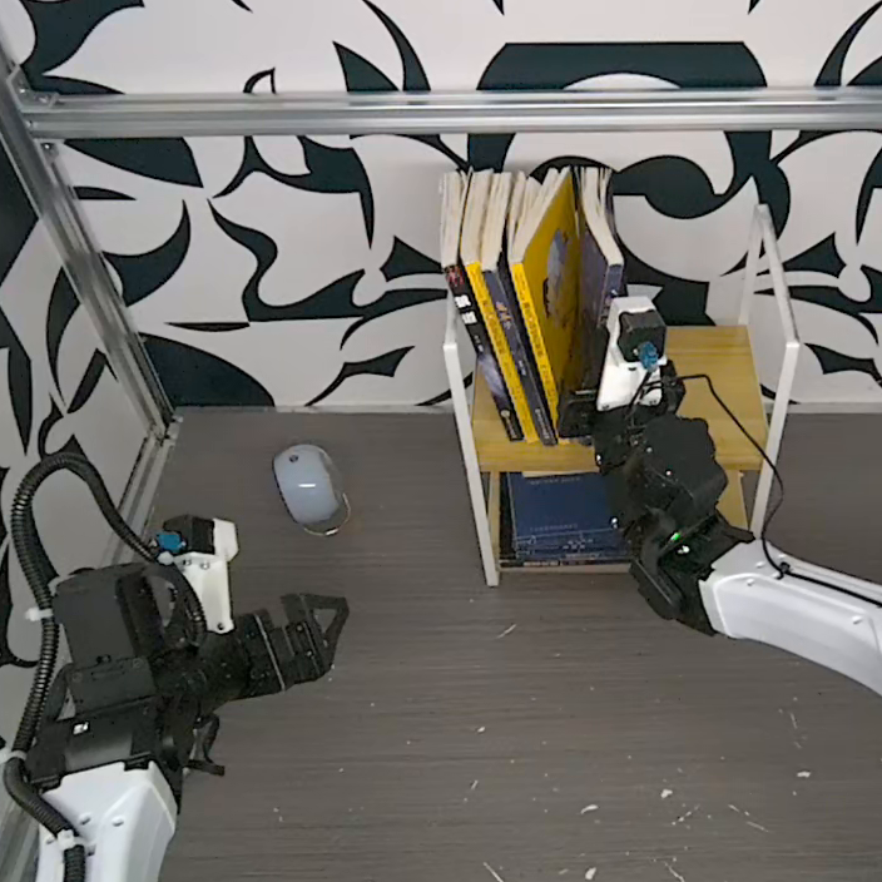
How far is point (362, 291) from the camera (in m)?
1.152
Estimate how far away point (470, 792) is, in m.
0.916
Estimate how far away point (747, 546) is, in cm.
71.5
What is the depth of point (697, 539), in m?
0.746
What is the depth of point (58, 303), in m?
1.054
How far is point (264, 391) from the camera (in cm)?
126.6
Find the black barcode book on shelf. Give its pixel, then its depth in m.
(462, 283), 0.783 m
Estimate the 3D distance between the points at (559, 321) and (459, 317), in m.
0.113
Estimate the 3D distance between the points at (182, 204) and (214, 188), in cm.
4.4
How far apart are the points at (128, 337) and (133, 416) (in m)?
0.121
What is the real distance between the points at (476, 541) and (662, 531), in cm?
33.7
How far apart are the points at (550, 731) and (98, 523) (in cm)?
47.5
